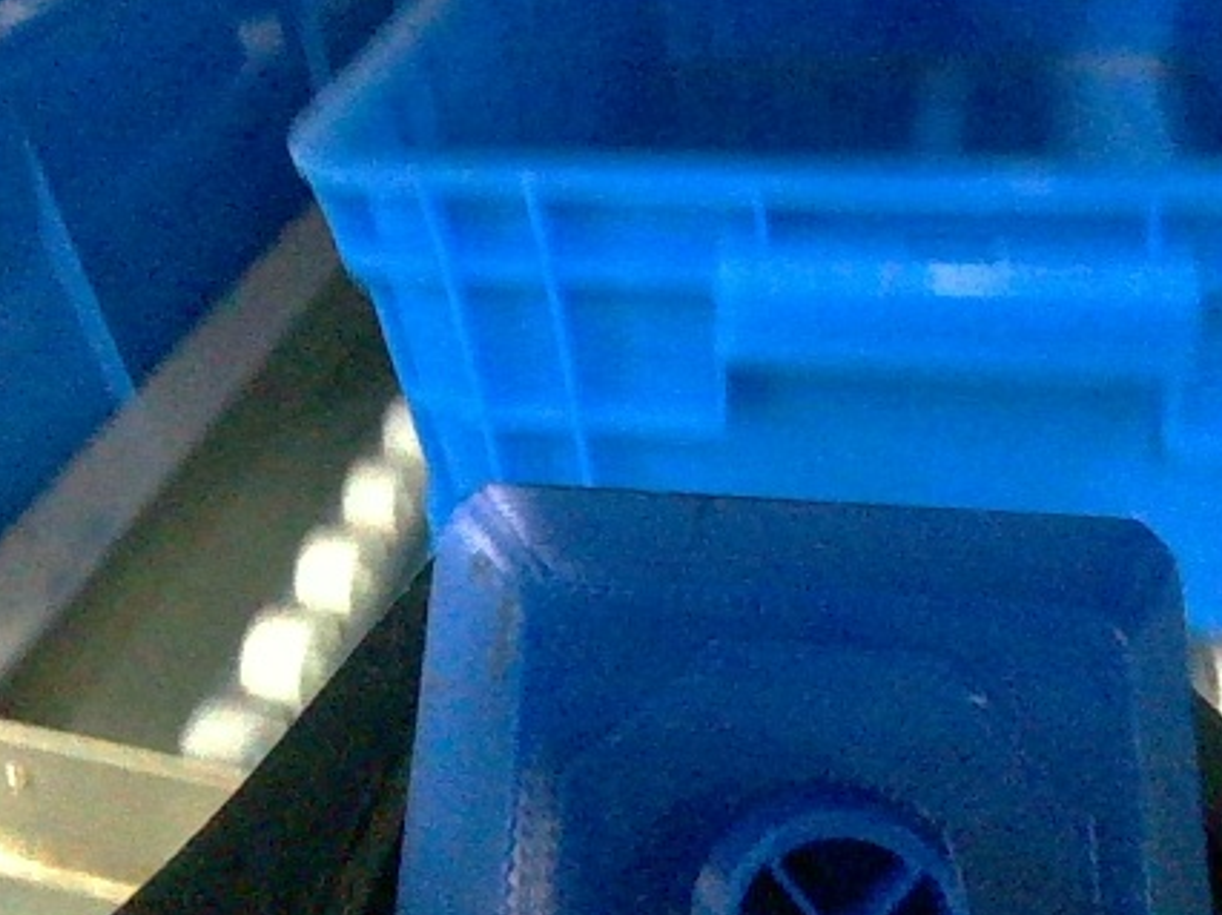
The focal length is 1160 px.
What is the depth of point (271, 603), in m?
0.399
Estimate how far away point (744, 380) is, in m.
0.294
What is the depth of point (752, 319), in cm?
26.5
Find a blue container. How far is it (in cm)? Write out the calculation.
Position in the image: (744, 729)
Opposite edges: (420, 724), (1189, 724)
Size in the image = 1189 - 420 = 769 px
True size ≈ 4.3 cm
Depth = focal length × true size / size in the image = 1160 × 4.3 / 769 = 6.5 cm
